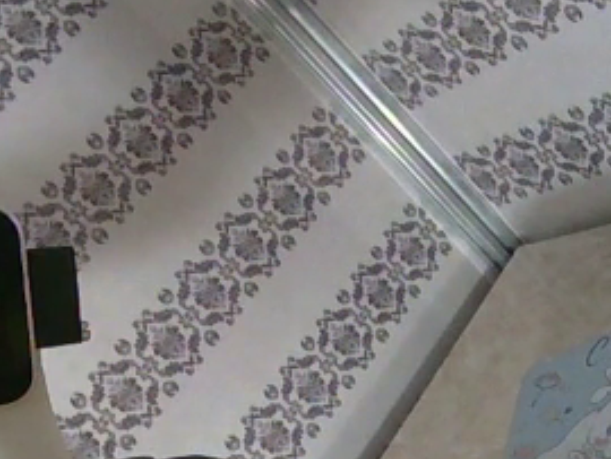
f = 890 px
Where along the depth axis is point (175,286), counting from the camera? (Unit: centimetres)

79.3

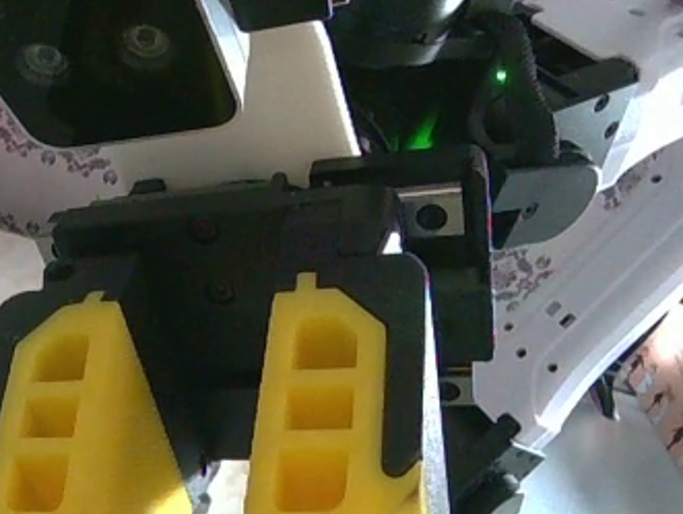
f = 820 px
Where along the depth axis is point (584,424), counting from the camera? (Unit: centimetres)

80.2

